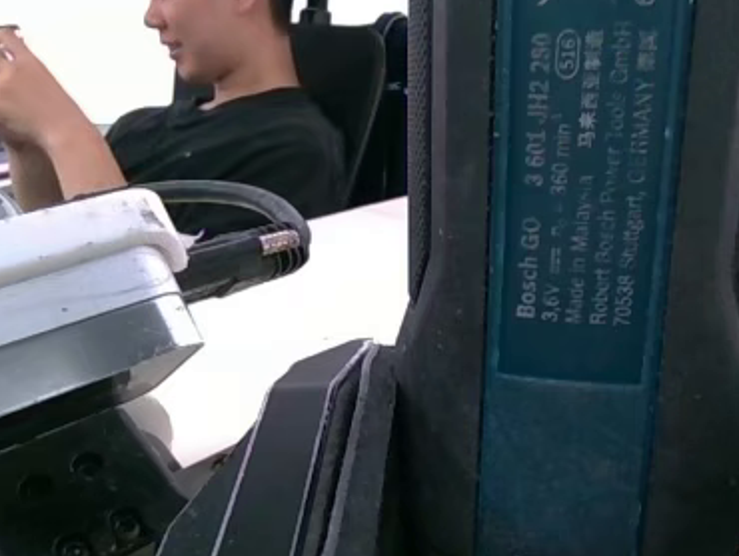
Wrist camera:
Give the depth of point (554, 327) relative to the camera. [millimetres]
67 mm, roughly.

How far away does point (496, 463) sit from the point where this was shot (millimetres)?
It's roughly 71 mm from the lens.

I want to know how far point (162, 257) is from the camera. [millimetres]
126 mm or so.

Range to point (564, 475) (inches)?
About 3 in.

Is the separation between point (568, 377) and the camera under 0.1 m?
yes

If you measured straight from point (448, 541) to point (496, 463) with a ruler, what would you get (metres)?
Best guess: 0.01 m.

